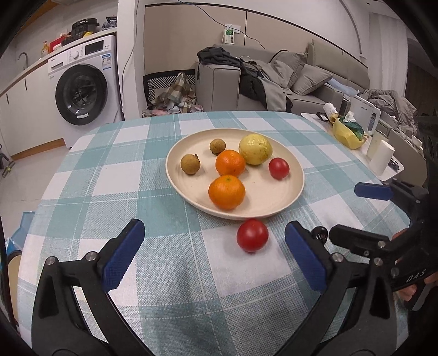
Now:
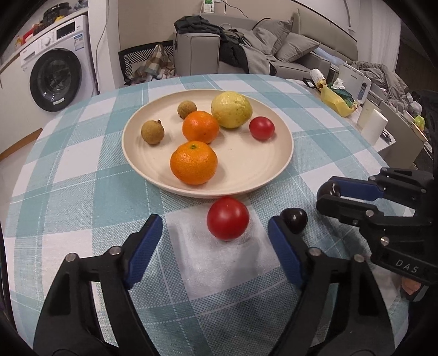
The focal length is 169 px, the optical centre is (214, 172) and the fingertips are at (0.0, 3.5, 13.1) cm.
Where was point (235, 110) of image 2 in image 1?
[259, 151]
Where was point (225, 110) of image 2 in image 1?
[250, 150]
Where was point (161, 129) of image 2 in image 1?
[198, 162]
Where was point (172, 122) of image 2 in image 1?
[205, 156]
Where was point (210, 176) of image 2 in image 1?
[239, 203]
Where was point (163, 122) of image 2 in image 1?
[198, 156]
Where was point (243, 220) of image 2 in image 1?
[264, 237]
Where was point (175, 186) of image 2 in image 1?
[212, 209]
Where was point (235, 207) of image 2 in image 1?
[259, 227]
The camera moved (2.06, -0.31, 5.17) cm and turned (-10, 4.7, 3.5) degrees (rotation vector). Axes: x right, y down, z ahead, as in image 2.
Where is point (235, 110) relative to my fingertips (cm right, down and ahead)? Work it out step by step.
Match in image 1: (259, 151)
Lens distortion: small
Without the rotation = (259, 151) rotated by (10, -4.7, -3.5) degrees = (244, 118)
Parallax in x = 244 - 235 = 9 px, too small to triangulate
Depth by eye ~ 22.1 cm
Right of the camera ~ 2.9 cm
Down from the camera ~ -8.5 cm
From the fingertips = (right, down, depth) - fingertips = (2.9, -8.5, 22.1) - (0.0, 3.5, 13.1) = (2.9, -12.0, 9.0) cm
Between the fingers? no
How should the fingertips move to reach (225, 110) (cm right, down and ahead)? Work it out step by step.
Match in image 1: (250, 150)
Lens distortion: small
Without the rotation = (250, 150) rotated by (10, -4.7, -3.5) degrees = (234, 118)
Parallax in x = 234 - 225 = 9 px, too small to triangulate
Depth by eye ~ 22.2 cm
Right of the camera ~ 1.4 cm
Down from the camera ~ -8.5 cm
From the fingertips = (right, down, depth) - fingertips = (1.4, -8.5, 22.2) - (0.0, 3.5, 13.1) = (1.4, -12.0, 9.1) cm
Between the fingers? no
